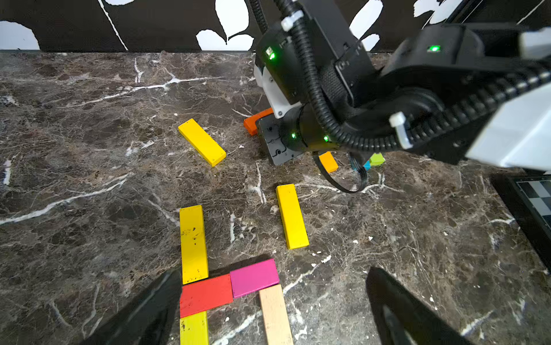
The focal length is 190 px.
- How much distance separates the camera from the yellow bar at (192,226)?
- About 26.3 cm from the camera.
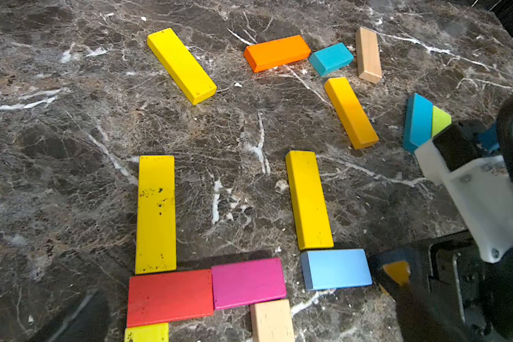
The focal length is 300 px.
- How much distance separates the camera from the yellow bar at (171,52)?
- About 32.7 cm from the camera.
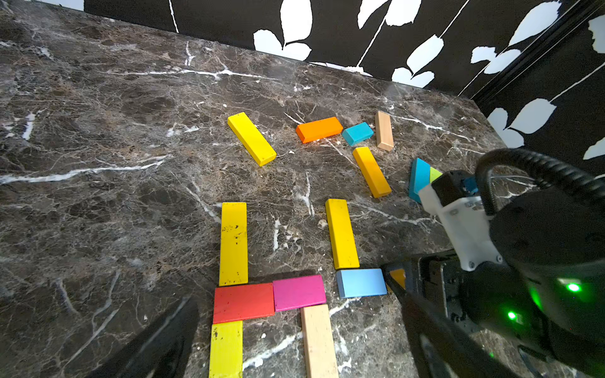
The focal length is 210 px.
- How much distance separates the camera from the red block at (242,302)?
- About 21.7 cm from the camera.
